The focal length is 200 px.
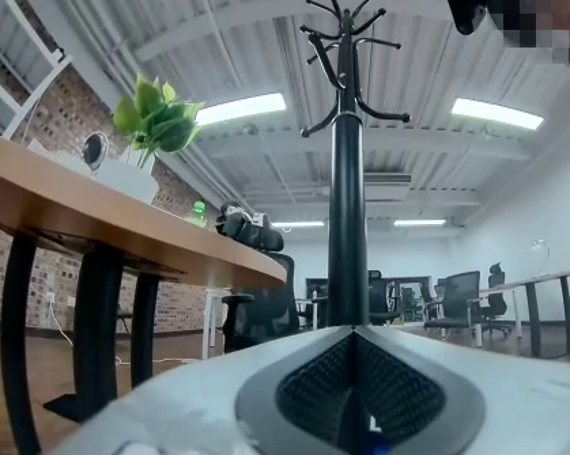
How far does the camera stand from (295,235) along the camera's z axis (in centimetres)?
560.9

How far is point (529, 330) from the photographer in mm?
1474

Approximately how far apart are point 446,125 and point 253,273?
3.27m

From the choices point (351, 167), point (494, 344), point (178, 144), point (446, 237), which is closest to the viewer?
point (351, 167)

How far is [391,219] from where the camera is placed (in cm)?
438.8

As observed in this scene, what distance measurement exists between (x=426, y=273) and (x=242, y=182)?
459.0 centimetres

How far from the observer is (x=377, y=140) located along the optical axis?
2.48 meters

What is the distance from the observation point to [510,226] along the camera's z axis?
7.214 feet

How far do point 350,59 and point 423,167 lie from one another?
3594mm

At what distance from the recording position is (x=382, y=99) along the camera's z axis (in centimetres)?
208.5

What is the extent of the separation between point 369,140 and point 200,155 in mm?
2459

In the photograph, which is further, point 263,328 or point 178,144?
point 263,328

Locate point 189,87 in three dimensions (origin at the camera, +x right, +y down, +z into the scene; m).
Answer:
(-1.324, -1.751, 2.391)

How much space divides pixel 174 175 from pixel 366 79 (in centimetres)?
303.7

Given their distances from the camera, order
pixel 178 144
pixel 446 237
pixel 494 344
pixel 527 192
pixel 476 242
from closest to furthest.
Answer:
pixel 178 144
pixel 494 344
pixel 527 192
pixel 476 242
pixel 446 237

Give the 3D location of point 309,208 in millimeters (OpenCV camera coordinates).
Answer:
(558, -444, 4784)

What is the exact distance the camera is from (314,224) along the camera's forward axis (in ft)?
15.57

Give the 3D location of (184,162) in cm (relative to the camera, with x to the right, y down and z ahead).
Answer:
(-165.9, -102.3, 328.7)

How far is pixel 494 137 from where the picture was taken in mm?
1876

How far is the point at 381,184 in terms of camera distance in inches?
127.41

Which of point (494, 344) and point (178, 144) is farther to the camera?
point (494, 344)

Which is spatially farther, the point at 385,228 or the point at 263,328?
the point at 385,228

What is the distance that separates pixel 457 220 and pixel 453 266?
3.892ft
